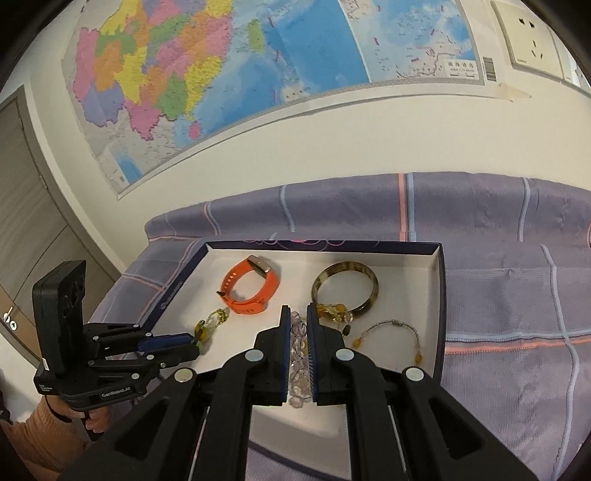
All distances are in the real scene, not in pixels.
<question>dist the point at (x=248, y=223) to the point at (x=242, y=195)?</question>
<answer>Roughly 47 millimeters.</answer>
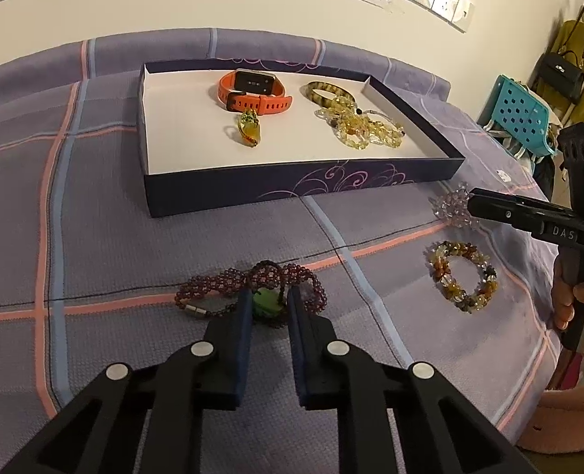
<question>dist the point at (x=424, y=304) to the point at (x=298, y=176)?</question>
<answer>Roughly 112 millimeters.</answer>
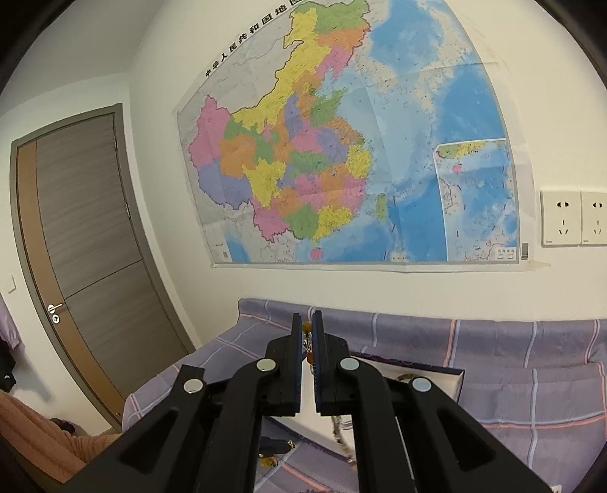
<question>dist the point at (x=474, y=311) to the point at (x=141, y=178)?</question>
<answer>Roughly 1684 millimeters.</answer>
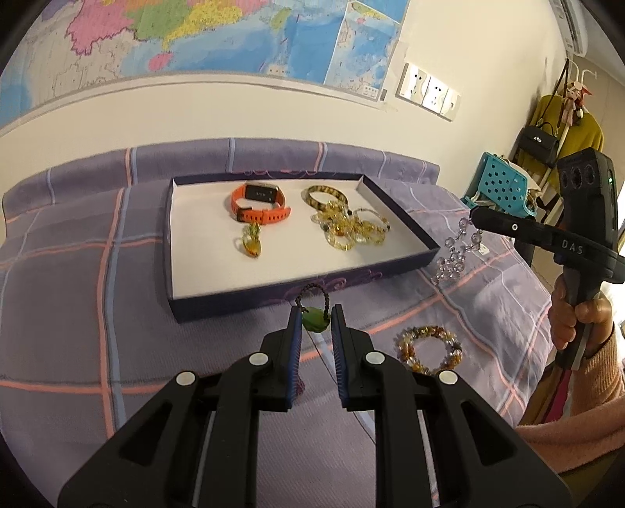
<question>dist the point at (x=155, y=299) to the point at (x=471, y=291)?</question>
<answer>Roughly 359 millimeters.</answer>
